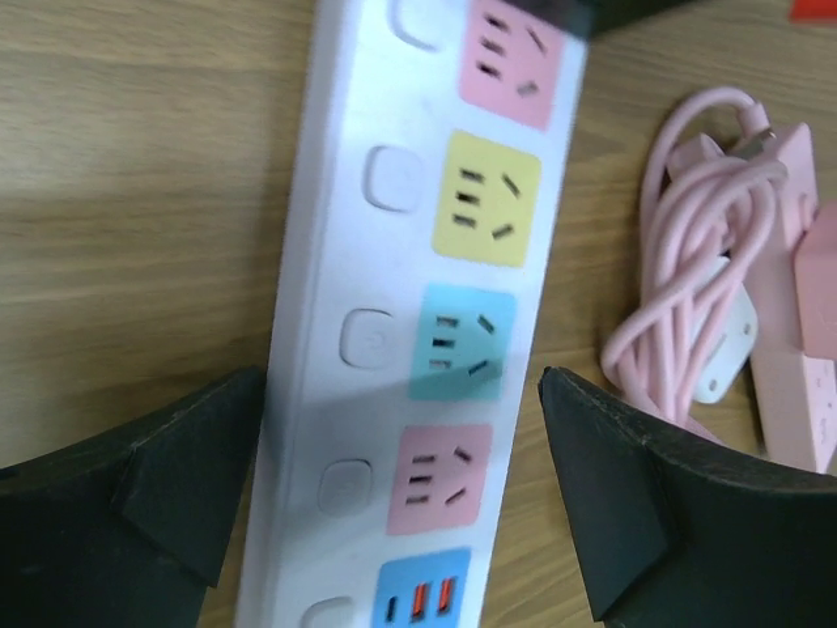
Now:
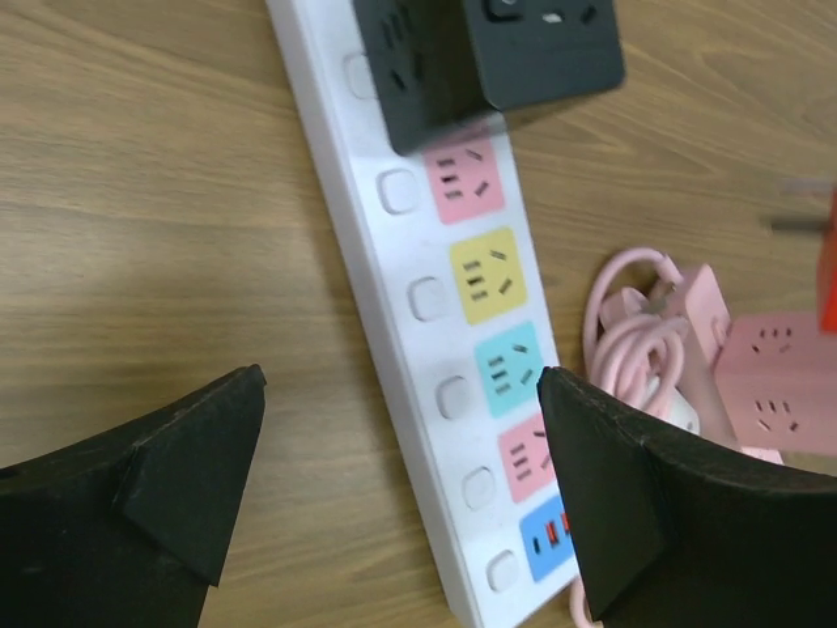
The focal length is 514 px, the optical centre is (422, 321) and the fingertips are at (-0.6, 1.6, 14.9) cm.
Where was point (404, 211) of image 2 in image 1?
[418, 42]
